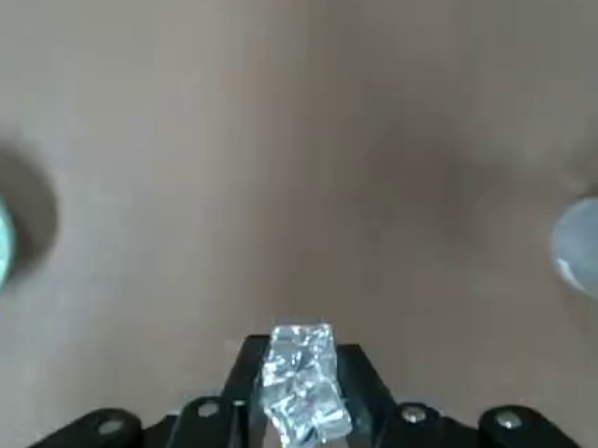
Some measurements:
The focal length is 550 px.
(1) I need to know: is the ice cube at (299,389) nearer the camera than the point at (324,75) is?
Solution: yes
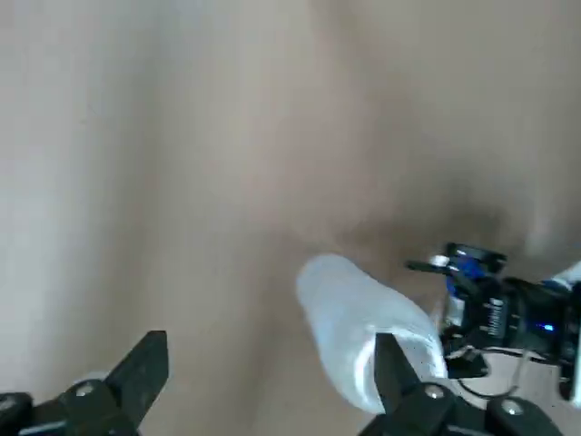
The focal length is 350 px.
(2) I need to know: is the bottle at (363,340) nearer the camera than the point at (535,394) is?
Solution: yes
